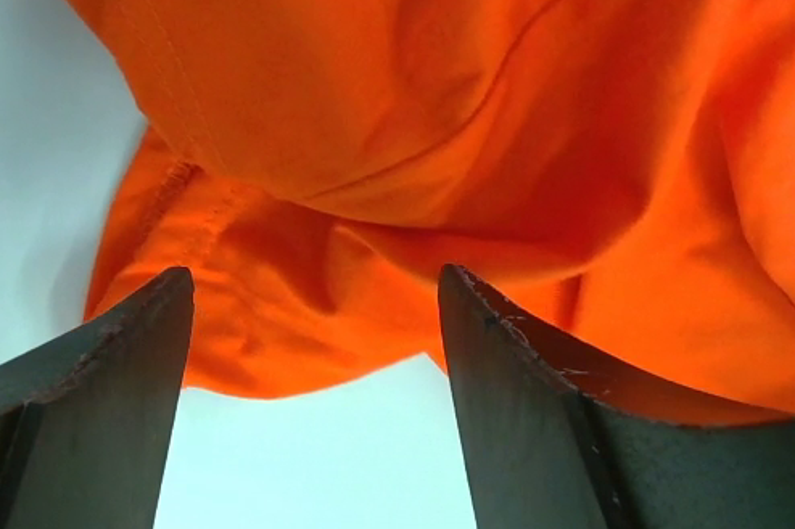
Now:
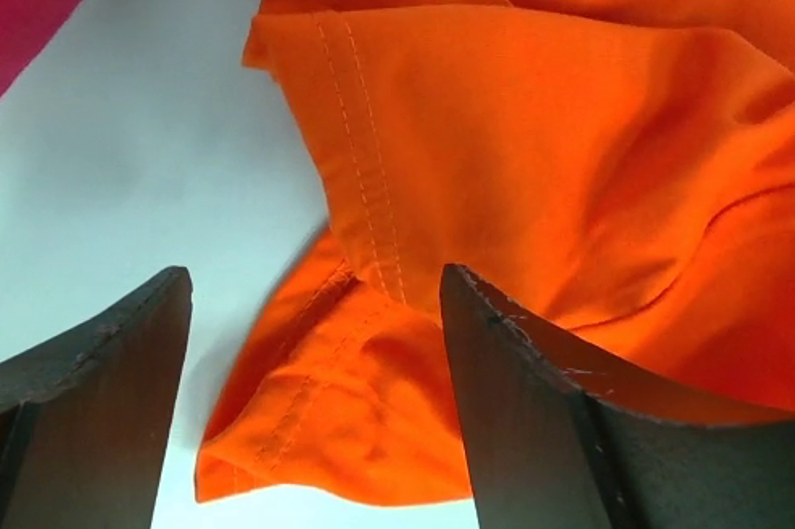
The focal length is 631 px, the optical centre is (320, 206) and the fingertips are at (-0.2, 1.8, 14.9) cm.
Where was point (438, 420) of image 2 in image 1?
[300, 298]
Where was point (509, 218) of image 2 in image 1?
[311, 66]
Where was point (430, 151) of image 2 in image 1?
[209, 6]
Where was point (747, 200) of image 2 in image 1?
[550, 3]
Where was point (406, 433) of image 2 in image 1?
[276, 319]
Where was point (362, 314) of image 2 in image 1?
[210, 204]
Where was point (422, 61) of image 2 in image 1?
out of view
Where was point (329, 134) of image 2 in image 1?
[95, 0]
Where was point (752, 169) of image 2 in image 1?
out of view
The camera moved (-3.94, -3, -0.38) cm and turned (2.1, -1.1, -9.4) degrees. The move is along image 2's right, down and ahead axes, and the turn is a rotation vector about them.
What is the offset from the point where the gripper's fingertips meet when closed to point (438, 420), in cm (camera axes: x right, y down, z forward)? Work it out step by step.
Same point in image 1: (300, 298)
Lens distortion: small
With the camera's turn undone = (300, 298) rotated by (-2.1, 1.1, 9.4) degrees = (295, 318)
Parallax in x = 295 - 438 = -143 px
Pixels from centre = 295 - 320 = -25 px
Depth = (focal length * move right - pixels from centre * move ahead) / parallax = (631 * (-3.94) - (-25) * (-0.38)) / (-143) = (-2486.14 - 9.5) / (-143) = -2495.64 / (-143) = 17.5 cm
Right of the camera = (x - centre x) * depth / focal length = (438 - 320) * 17.5 / 631 = 3.3 cm
Down from the camera = (y - centre y) * depth / focal length = (420 - 206) * 17.5 / 631 = 5.9 cm
Offset = (right, down, depth) - fingertips = (3.3, 5.9, 17.5) - (-0.2, 1.8, 14.9) = (3.5, 4.1, 2.6) cm
Between the fingers? no
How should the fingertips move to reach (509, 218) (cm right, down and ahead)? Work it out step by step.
Same point in image 1: (311, 66)
Lens distortion: small
With the camera's turn undone = (311, 66) rotated by (-2.1, 1.1, 9.4) degrees = (344, 91)
Parallax in x = 344 - 509 = -165 px
Pixels from centre = 344 - 320 = 24 px
Depth = (focal length * move right - pixels from centre * move ahead) / parallax = (631 * (-3.94) - 24 * (-0.38)) / (-165) = (-2486.14 - (-9.12)) / (-165) = -2477.02 / (-165) = 15.0 cm
Right of the camera = (x - centre x) * depth / focal length = (509 - 320) * 15.0 / 631 = 4.5 cm
Down from the camera = (y - centre y) * depth / focal length = (218 - 206) * 15.0 / 631 = 0.3 cm
Offset = (right, down, depth) - fingertips = (4.5, 0.3, 15.0) - (-0.2, 1.8, 14.9) = (4.7, -1.5, 0.1) cm
Between the fingers? maybe
